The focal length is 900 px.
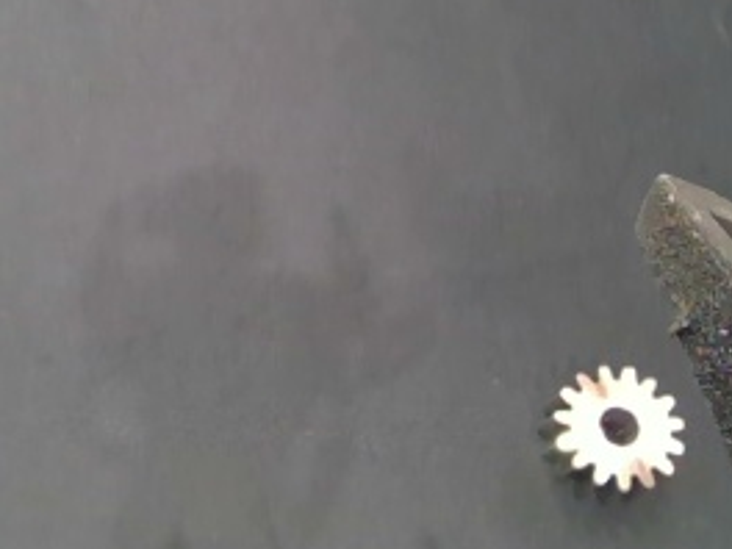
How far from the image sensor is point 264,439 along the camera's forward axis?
0.408 meters

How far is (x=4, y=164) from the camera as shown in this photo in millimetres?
442

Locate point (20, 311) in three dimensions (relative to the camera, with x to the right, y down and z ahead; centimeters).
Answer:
(-16.8, 1.9, 41.8)

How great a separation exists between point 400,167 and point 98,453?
202mm

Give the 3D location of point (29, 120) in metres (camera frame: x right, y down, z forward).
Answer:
(-0.178, -0.081, 0.452)

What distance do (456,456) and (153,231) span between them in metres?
0.177

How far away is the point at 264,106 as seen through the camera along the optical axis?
46.5cm

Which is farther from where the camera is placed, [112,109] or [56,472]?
[112,109]

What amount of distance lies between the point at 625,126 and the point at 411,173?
0.110 m

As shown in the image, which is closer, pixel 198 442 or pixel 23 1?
pixel 198 442

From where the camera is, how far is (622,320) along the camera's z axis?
0.439 meters

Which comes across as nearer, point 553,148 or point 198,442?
point 198,442

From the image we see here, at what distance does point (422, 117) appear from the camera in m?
0.469

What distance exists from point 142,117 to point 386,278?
15.2cm

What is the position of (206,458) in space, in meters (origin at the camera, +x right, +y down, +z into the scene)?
(-0.073, 0.083, 0.403)

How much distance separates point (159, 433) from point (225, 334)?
56mm

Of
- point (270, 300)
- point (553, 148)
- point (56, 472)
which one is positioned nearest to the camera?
point (56, 472)

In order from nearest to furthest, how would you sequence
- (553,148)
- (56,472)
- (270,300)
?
(56,472), (270,300), (553,148)

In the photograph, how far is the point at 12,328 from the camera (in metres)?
0.415

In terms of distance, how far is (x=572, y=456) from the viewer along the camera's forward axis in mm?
390

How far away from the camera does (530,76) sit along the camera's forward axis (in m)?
0.481

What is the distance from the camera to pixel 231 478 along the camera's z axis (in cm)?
40.1

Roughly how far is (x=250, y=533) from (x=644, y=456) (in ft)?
0.542
